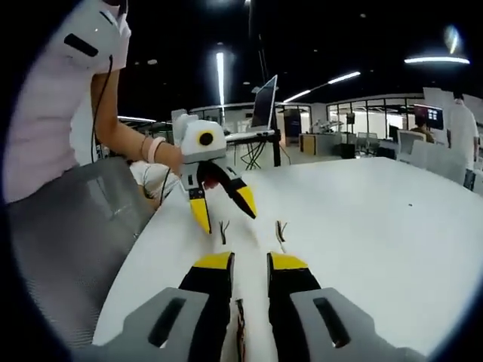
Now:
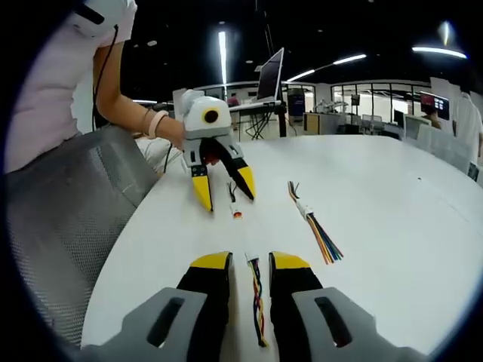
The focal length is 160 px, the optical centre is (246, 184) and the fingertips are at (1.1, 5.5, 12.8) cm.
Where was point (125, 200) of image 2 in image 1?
[126, 232]
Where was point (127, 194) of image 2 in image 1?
[127, 225]
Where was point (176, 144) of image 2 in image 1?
[174, 169]
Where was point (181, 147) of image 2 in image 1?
[179, 172]
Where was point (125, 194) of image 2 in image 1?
[125, 226]
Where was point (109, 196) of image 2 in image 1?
[110, 228]
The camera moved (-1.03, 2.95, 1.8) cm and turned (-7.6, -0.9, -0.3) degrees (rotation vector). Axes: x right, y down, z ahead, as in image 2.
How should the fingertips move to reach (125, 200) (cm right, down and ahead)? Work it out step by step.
Same point in image 1: (126, 232)
Lens distortion: too large to triangulate
Estimated depth ≈ 23.0 cm
Right of the camera ≈ -22.1 cm
Down from the camera ≈ 3.1 cm
Offset = (right, down, depth) - fingertips = (-22.1, 3.1, 23.0) - (1.1, 5.5, 12.8) = (-23.2, -2.4, 10.2) cm
Between the fingers? no
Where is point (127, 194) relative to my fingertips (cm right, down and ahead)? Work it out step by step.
Same point in image 1: (127, 225)
Lens distortion: too large to triangulate
Estimated depth ≈ 23.9 cm
Right of the camera ≈ -22.4 cm
Down from the camera ≈ 2.1 cm
Offset = (right, down, depth) - fingertips = (-22.4, 2.1, 23.9) - (1.1, 5.5, 12.8) = (-23.5, -3.4, 11.1) cm
Between the fingers? no
